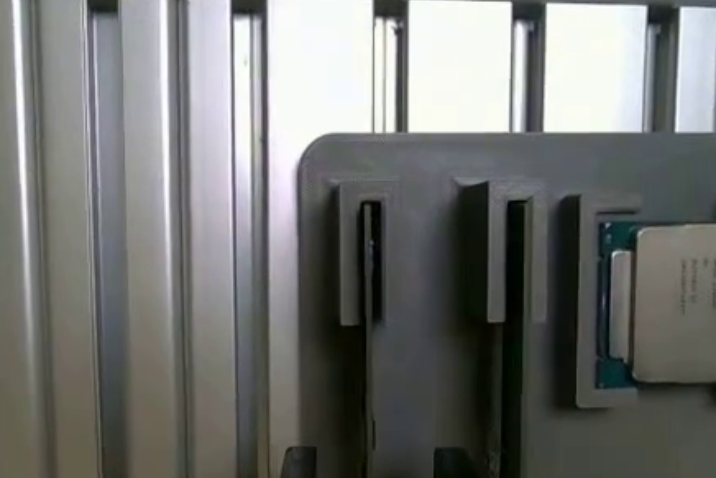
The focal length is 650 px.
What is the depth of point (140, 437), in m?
0.188
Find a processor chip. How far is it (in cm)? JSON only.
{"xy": [705, 280], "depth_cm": 17.0}
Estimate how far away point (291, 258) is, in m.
0.185
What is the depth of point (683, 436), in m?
0.188
